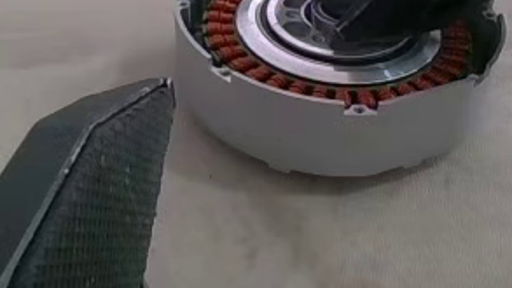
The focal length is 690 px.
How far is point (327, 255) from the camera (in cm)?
15.7
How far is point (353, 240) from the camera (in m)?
0.161
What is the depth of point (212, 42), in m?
0.172
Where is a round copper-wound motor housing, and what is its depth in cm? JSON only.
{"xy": [308, 107], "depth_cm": 15.4}
